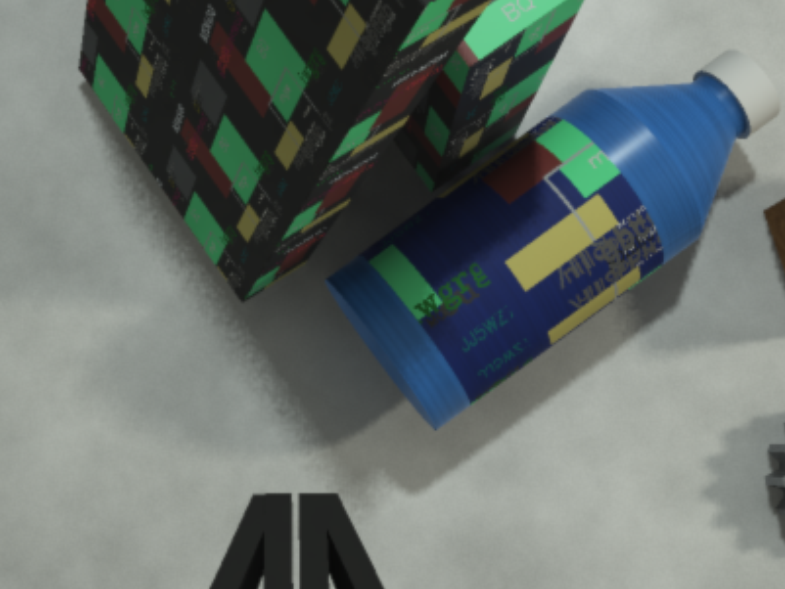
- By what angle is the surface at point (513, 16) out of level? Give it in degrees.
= 0
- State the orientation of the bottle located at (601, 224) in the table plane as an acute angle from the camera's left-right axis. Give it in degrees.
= 37
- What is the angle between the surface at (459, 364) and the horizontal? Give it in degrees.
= 36
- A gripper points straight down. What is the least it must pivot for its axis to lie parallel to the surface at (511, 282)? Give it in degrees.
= 76
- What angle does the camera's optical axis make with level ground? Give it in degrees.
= 83
